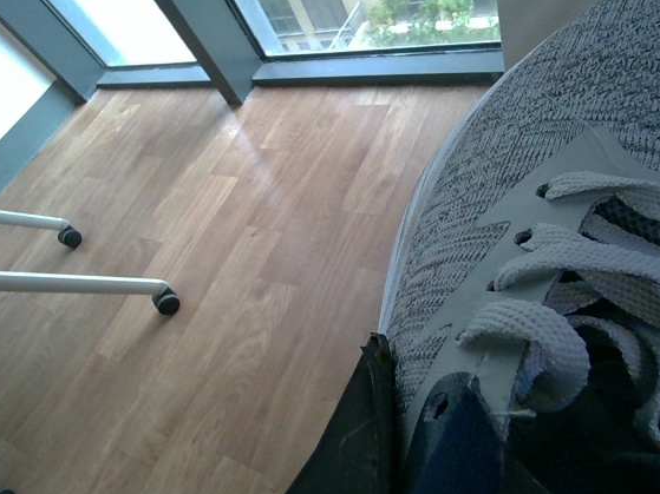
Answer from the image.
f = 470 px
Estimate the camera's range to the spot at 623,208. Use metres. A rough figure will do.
0.09m.
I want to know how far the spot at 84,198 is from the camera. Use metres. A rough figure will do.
1.45m.
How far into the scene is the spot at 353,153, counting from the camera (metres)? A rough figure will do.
1.09m.
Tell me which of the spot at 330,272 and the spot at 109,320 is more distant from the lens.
The spot at 109,320.
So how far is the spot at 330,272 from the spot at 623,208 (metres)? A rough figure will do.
0.82m.
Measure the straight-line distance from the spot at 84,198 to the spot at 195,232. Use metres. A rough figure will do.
0.53m.
